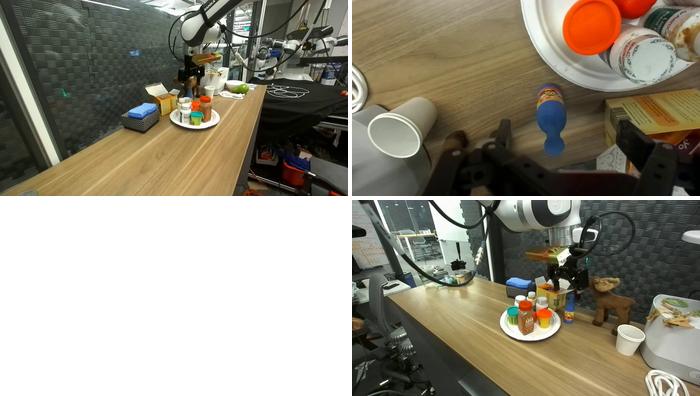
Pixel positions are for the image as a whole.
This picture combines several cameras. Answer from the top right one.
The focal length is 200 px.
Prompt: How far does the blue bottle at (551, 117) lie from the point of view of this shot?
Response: 0.197 m from the camera.

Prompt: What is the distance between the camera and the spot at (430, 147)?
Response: Around 0.325 m.

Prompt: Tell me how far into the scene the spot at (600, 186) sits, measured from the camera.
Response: It's about 0.087 m away.

